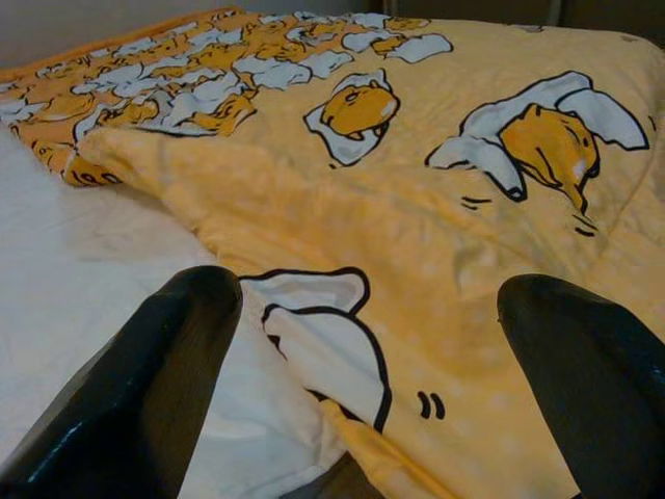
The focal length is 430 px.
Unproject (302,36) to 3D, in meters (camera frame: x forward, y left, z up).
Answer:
(0.929, 0.073, 0.469)

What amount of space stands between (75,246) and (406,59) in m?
0.568

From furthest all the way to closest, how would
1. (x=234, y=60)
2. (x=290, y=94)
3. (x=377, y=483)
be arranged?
1. (x=234, y=60)
2. (x=290, y=94)
3. (x=377, y=483)

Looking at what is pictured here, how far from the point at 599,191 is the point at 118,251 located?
51.9cm

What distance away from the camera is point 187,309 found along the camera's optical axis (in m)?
0.076

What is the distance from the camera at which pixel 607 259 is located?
40.9 cm

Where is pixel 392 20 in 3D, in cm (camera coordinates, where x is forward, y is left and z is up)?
(91.3, -12.1, 49.7)

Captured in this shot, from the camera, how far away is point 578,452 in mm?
74

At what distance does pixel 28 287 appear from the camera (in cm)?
40.3

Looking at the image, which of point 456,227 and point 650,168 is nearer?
point 456,227

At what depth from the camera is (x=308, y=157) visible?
49.0cm

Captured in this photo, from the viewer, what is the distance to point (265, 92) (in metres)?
0.694

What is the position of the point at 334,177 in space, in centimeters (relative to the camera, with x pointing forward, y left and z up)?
(38.5, 0.2, 6.6)

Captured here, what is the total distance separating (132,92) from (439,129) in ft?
2.028

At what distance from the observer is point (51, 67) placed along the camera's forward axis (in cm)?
107.2

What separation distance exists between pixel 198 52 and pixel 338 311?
2.892 ft

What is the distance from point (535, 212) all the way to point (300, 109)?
0.351 meters

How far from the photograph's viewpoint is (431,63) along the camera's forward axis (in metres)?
0.671

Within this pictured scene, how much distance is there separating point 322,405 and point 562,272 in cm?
23.8

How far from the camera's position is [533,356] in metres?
0.090

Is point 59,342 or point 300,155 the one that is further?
point 300,155

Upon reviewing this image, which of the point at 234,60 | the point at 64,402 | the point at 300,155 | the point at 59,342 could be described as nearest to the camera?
the point at 64,402
